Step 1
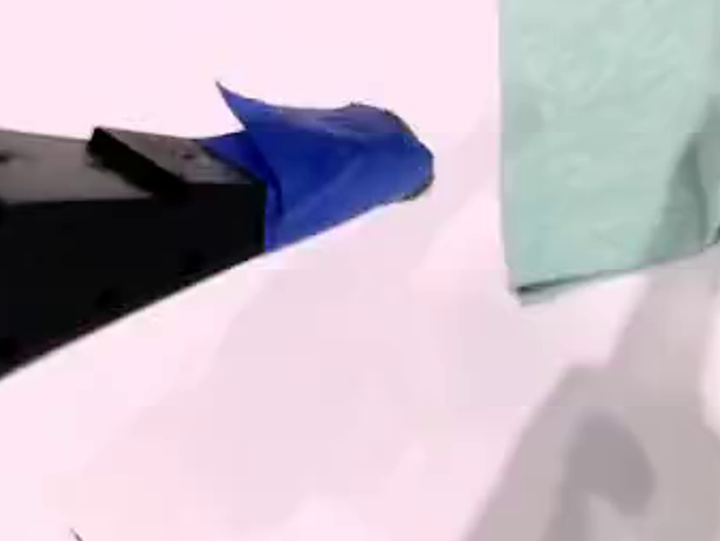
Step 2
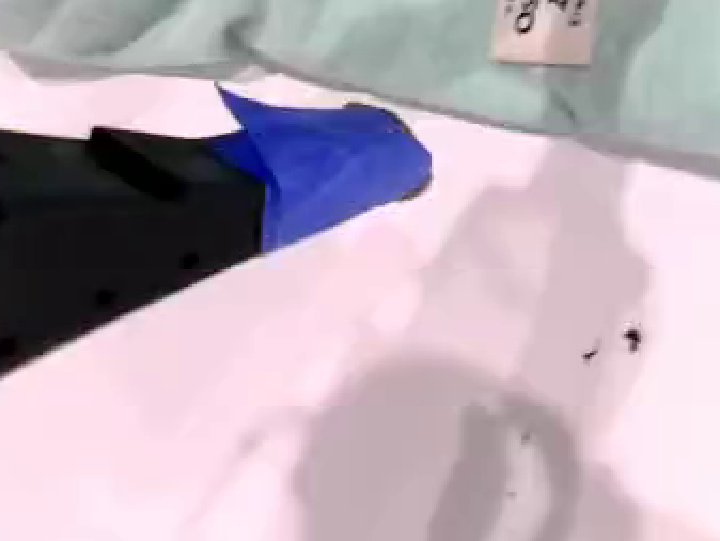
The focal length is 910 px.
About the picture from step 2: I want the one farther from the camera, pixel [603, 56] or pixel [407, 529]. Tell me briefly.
Looks like pixel [407, 529].
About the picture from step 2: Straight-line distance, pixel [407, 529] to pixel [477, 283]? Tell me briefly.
Around 1.7 in.
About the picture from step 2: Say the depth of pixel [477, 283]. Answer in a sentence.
It's 5.7 in away.
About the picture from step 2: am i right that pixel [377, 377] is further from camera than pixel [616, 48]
yes
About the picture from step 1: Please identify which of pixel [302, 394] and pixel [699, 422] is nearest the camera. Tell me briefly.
Pixel [699, 422], by the look of it.
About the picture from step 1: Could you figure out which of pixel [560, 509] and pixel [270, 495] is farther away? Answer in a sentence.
Pixel [270, 495] sits farther back.
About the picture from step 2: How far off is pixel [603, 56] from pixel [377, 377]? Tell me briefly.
approx 2.7 in
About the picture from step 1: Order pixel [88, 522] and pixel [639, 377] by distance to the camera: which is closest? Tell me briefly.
Should be pixel [639, 377].
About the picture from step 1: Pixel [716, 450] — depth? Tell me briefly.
Maybe 5.4 in.
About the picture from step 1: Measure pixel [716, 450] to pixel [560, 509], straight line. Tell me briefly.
About 1.2 in, straight-line.
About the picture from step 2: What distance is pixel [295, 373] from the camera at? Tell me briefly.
Around 6.7 in.
